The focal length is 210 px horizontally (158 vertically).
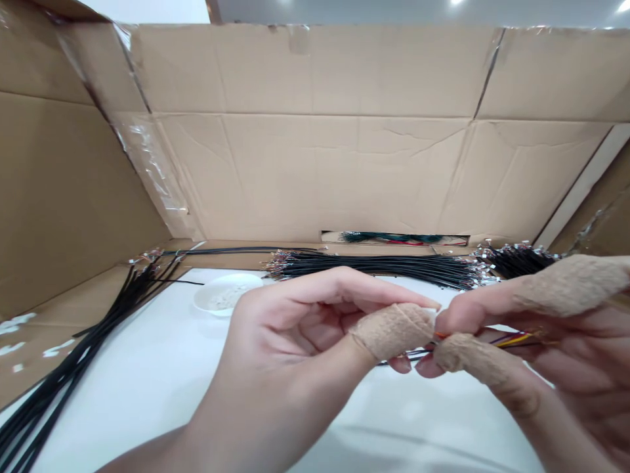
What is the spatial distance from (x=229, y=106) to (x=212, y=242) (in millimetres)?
502

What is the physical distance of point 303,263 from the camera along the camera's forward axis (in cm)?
51.0

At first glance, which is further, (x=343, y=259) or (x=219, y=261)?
(x=219, y=261)

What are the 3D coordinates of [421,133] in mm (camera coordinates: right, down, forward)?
(243, -312, 448)

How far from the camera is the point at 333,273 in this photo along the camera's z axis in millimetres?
94

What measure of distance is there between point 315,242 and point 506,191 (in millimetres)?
581

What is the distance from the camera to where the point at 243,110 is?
486mm

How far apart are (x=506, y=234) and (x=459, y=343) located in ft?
2.431

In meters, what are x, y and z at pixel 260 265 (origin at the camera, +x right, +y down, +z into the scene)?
(-0.133, 0.096, 0.559)

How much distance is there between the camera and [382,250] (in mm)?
615

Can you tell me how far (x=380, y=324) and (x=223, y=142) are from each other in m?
0.630

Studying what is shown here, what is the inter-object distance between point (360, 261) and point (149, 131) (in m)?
0.629

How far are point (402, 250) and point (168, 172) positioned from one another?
2.293ft

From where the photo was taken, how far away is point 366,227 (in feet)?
2.134

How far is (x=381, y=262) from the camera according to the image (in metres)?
0.499

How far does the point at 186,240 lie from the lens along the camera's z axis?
0.751 m

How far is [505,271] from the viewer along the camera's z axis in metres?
0.475

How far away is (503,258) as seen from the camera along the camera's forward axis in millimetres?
503

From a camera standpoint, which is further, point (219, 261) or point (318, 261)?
point (219, 261)

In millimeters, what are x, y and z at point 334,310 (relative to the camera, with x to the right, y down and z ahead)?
(11, 54, 115)
